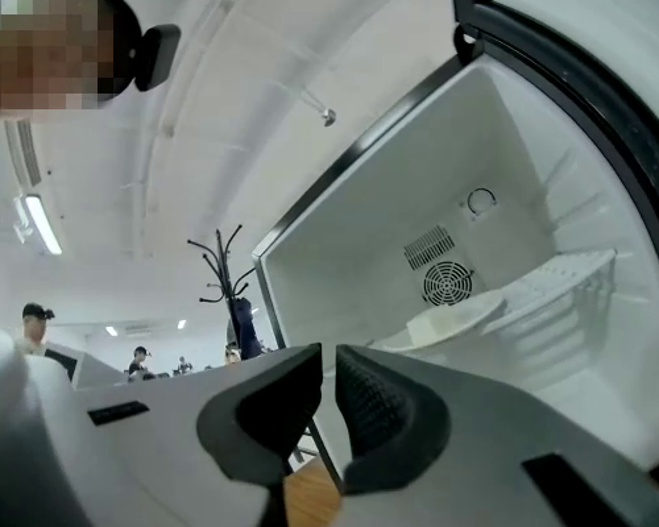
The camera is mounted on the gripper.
(1) Tell which is farther away: the spot at (239, 117) or the spot at (314, 281). Reply in plain English.
Solution: the spot at (239, 117)
(2) Work out how far the spot at (448, 124) is from the camera's viewpoint. [meters] Reply in plain English.
Solution: Roughly 0.2 m.
(3) please estimate depth for the spot at (193, 167)
[meters] Reply in plain English.
Solution: That's 2.6 m.
(4) From this vantage point, how far off is the spot at (281, 65) in meters? Reply in plain English.
Solution: About 2.0 m from the camera.
